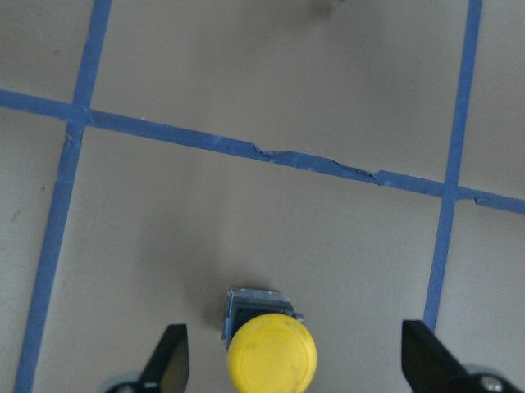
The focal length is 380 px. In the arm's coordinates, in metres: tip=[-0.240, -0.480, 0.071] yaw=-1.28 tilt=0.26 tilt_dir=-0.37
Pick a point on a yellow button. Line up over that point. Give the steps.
Yellow button: pixel (271, 354)
Where the gripper would land: (290, 331)
Gap right in the picture ≈ -0.009 m
Gap up in the picture ≈ -0.009 m
Picture right, in the arm's axes = (cos(yaw), sin(yaw)) = (cos(-1.28), sin(-1.28)) = (0.287, -0.958)
Picture up, in the arm's axes = (-sin(yaw), cos(yaw)) = (0.958, 0.287)
Move = gap right × picture right + gap up × picture up = -0.009 × (0.287, -0.958) + (-0.009) × (0.958, 0.287) = (-0.011, 0.006) m
New position = tip + move = (-0.240, -0.480) + (-0.011, 0.006) = (-0.251, -0.474) m
Length of the move = √((-0.011)² + 0.006²) = 0.013 m
Lined up before moving (within 0.02 m)? 0.013 < 0.02, so yes
